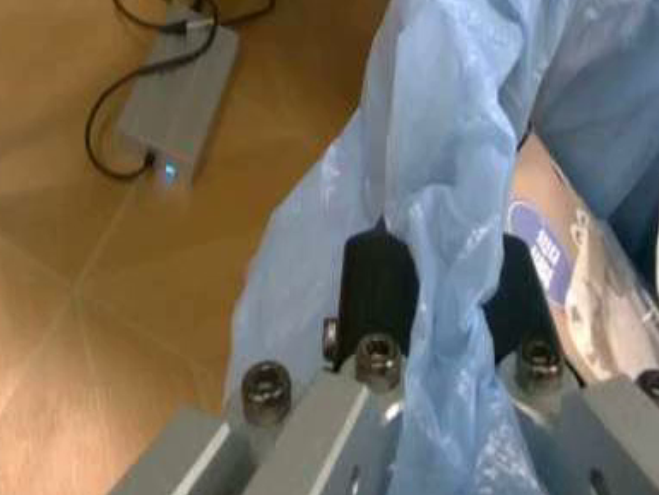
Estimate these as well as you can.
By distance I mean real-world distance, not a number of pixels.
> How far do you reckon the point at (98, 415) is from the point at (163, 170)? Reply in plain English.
The actual distance between the point at (98, 415) and the point at (163, 170) is close to 33cm.
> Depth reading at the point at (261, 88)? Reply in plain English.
Measured from the camera, the point at (261, 88) is 113cm away.
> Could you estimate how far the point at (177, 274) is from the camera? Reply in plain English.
The point at (177, 274) appears at a camera distance of 96cm.
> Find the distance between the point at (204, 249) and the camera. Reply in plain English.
From where the picture was taken, the point at (204, 249) is about 99cm away.
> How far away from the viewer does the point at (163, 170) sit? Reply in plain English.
From the look of it, the point at (163, 170) is 101cm from the camera.
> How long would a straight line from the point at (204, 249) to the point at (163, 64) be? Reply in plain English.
distance from the point at (204, 249) to the point at (163, 64) is roughly 27cm
